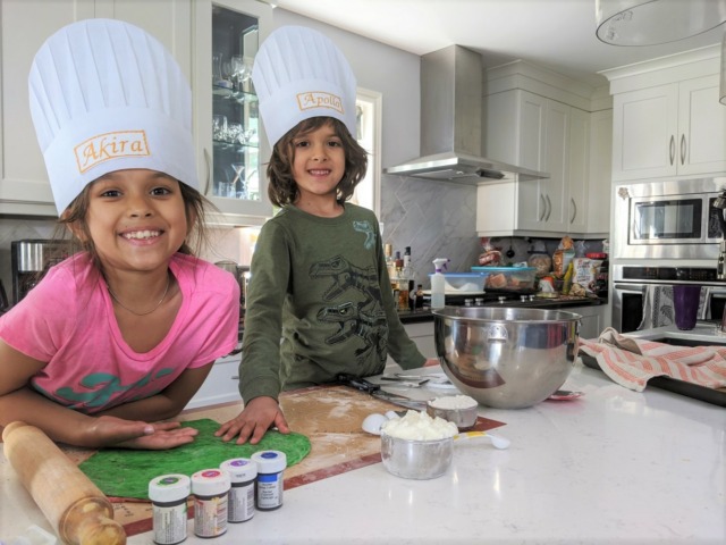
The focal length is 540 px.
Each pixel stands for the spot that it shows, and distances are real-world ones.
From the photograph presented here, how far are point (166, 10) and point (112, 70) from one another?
59.1 inches

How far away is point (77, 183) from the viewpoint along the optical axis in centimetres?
82

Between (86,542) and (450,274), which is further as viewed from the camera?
(450,274)

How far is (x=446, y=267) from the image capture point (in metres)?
3.47

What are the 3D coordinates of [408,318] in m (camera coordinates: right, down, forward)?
(0.20, 0.20, 2.41)

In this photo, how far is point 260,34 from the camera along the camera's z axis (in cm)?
240

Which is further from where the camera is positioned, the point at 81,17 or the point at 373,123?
the point at 373,123

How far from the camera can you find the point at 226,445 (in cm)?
74

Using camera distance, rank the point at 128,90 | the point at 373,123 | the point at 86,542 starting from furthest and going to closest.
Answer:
the point at 373,123, the point at 128,90, the point at 86,542

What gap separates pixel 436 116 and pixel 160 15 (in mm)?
1648

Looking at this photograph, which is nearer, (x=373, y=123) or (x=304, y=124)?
(x=304, y=124)

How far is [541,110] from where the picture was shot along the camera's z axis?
11.8 feet

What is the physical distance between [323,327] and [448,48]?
8.11 feet

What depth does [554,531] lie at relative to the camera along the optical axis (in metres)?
0.52

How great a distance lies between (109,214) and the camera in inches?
32.2

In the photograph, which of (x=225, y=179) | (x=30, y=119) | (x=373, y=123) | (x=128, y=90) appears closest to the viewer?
(x=128, y=90)

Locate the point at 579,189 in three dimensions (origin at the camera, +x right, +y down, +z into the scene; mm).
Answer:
(1583, -611, 3979)

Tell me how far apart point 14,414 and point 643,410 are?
995mm

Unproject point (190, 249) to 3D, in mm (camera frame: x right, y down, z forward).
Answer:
(-333, -45, 1046)

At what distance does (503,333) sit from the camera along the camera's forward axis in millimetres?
850

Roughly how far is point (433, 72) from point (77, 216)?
2776 mm

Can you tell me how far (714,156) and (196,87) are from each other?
2873 mm

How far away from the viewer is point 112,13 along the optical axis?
1986 millimetres
